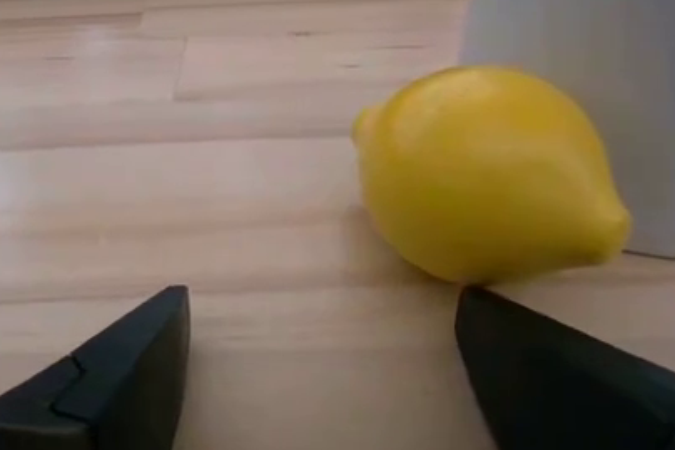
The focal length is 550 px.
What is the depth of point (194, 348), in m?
0.102
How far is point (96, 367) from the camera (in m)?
0.071
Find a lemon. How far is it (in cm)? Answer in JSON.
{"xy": [490, 193], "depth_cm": 8.7}
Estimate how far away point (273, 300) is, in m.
0.109
